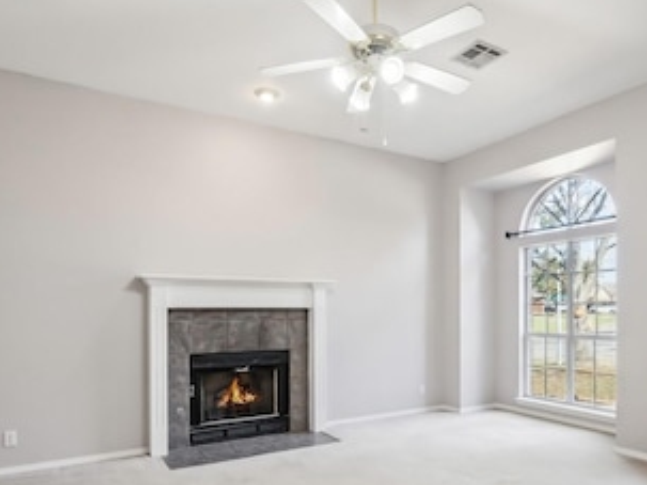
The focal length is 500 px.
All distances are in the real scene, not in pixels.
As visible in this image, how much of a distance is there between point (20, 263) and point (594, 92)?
489 cm

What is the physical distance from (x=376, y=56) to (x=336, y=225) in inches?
109

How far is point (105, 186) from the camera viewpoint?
4.46 m

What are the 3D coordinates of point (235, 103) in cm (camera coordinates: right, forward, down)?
(-72, 470, -116)

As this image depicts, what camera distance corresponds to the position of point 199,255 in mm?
4754

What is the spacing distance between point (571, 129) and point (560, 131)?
12 cm

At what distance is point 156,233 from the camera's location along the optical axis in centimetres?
460

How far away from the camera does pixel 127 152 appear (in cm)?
458

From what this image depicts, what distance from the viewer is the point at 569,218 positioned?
5.49 meters

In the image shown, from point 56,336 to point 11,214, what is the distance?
976 mm

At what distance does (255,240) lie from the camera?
5033 mm

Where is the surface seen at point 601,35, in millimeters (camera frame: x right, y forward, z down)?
(1909, 3413, -1367)

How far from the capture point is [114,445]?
414 centimetres

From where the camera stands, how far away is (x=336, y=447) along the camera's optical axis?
4287 mm

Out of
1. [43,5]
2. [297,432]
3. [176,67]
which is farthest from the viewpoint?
[297,432]

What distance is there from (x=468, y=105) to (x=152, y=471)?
408 cm

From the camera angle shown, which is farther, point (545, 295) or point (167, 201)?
point (545, 295)

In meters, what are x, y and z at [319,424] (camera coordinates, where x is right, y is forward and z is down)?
(-0.02, 4.95, 1.92)

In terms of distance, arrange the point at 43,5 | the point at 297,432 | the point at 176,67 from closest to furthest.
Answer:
the point at 43,5 → the point at 176,67 → the point at 297,432

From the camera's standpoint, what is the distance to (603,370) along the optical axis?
486 centimetres

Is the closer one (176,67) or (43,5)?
(43,5)

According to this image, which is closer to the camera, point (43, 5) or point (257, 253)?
point (43, 5)

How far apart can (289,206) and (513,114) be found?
7.77 feet
